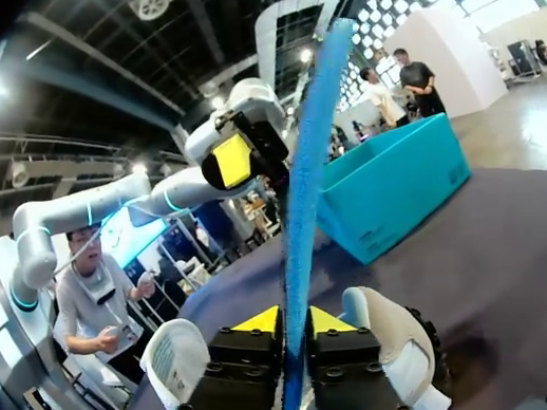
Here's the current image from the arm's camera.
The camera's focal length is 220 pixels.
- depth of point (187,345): 12.2 centimeters
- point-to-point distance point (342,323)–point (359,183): 25.4 centimeters
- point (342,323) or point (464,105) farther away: Point (464,105)
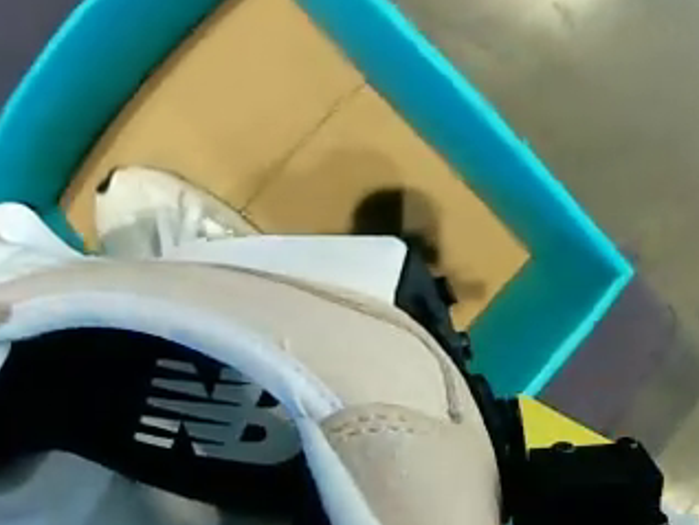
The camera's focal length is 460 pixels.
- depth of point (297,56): 35.4 centimeters
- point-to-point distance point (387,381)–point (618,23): 149.9 centimeters
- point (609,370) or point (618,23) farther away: Point (618,23)
